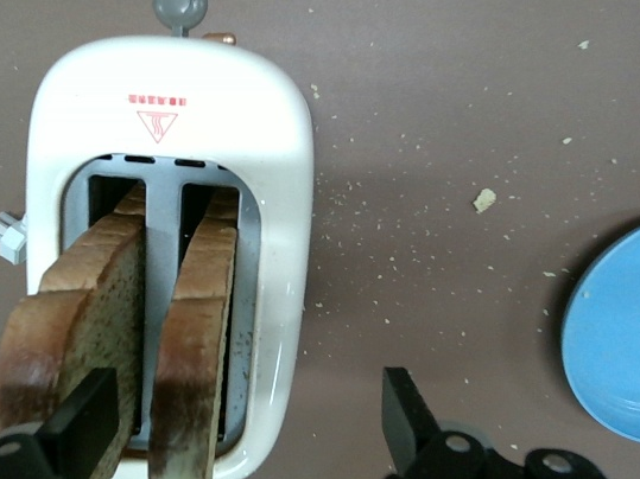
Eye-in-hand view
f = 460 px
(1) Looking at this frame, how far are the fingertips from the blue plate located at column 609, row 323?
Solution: about 34.9 centimeters
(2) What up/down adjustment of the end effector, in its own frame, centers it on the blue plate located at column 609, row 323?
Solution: down: 5.3 centimeters
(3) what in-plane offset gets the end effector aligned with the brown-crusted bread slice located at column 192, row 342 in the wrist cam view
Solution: left: 1.6 centimeters, then up: 2.2 centimeters
